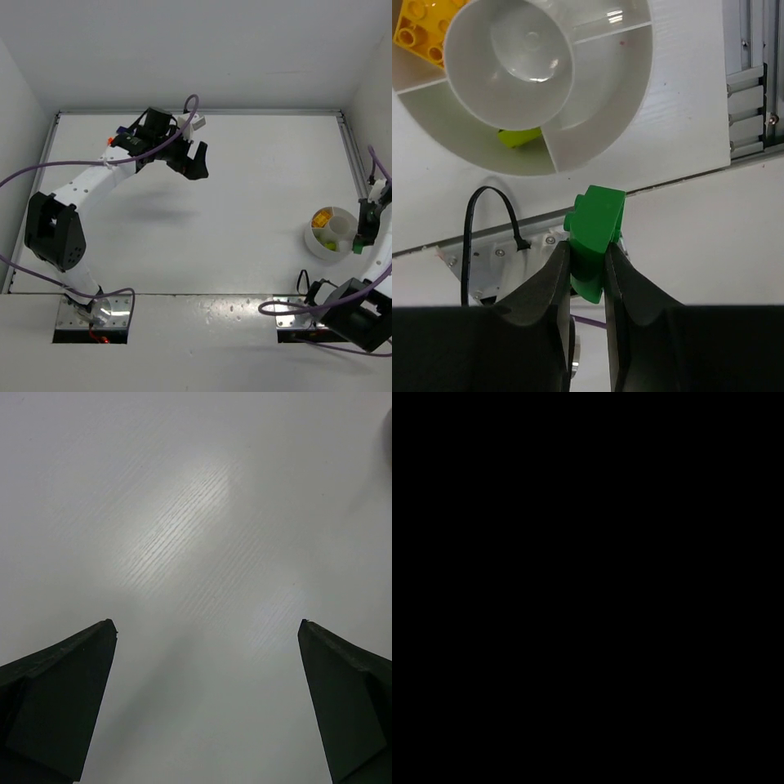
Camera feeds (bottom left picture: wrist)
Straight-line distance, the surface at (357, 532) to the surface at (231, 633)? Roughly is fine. 21 centimetres
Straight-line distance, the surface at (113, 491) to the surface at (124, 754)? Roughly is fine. 27 centimetres
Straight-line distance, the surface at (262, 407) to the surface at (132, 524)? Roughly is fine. 21 centimetres
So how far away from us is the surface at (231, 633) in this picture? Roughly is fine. 35 centimetres
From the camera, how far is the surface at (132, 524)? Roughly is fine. 33 centimetres
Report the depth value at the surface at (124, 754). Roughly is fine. 33 centimetres
